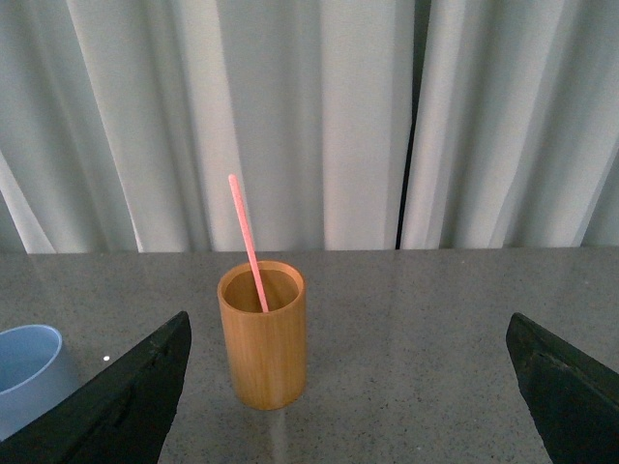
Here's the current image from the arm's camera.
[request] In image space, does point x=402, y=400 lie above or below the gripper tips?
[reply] Below
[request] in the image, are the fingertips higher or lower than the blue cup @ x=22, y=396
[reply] Higher
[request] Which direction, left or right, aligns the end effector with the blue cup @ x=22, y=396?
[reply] Left
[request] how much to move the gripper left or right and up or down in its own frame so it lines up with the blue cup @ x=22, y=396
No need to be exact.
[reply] Left 9 in and down 7 in
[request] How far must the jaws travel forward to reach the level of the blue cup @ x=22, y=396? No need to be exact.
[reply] About 4 in
